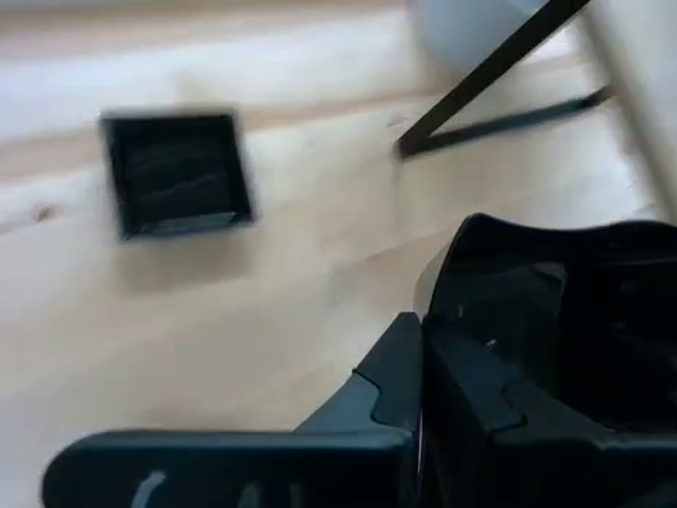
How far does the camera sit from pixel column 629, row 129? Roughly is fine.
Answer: 16cm, roughly.
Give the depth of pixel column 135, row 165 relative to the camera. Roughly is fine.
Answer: Looks like 24cm.
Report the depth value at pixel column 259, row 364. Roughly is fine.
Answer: Maybe 24cm.
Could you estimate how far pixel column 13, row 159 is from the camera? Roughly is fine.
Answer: Pixel column 13, row 159 sits about 23cm away.
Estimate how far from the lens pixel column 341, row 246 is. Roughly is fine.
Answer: It's roughly 27cm from the lens.
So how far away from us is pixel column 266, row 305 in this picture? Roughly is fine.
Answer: It's 25cm away.
